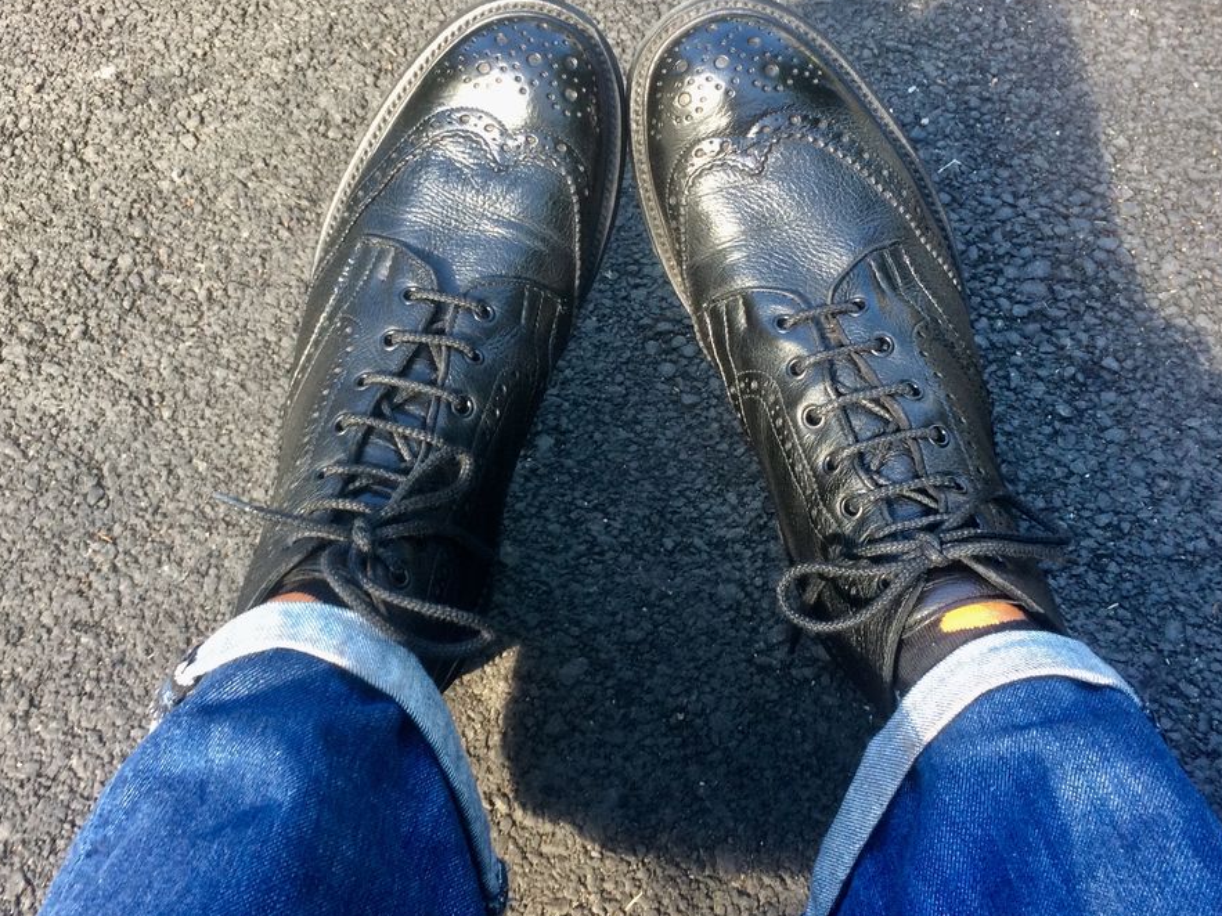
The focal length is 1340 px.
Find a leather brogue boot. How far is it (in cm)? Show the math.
Pixel: (831, 328)
Endpoints: (706, 0), (890, 702)
Span in the image = √((890 - 706)² + (702 - 0)²) = 726 px
Actual span ≈ 28.1 cm
Distance from the camera = focal length · actual span / span in the image = 1340 · 28.1 / 726 = 51.9 cm
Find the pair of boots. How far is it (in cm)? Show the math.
Pixel: (749, 278)
Endpoints: (317, 259), (988, 406)
Span in the image = √((988 - 317)² + (406 - 259)²) = 687 px
Actual span ≈ 26.7 cm
Distance from the camera = focal length · actual span / span in the image = 1340 · 26.7 / 687 = 52.1 cm
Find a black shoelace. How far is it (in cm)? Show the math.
Pixel: (396, 490)
Endpoints: (379, 630), (417, 287)
Span in the image = √((417 - 379)² + (630 - 287)²) = 345 px
Actual span ≈ 12.1 cm
Distance from the camera = focal length · actual span / span in the image = 1340 · 12.1 / 345 = 47.0 cm
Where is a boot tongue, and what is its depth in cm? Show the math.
Pixel: (404, 411)
Endpoints: (371, 501), (442, 310)
Span in the image = √((442 - 371)² + (501 - 310)²) = 204 px
Actual span ≈ 7.6 cm
Distance from the camera = focal length · actual span / span in the image = 1340 · 7.6 / 204 = 49.9 cm
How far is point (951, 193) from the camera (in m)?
0.558
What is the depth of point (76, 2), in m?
0.599
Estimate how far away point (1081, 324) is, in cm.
53.5
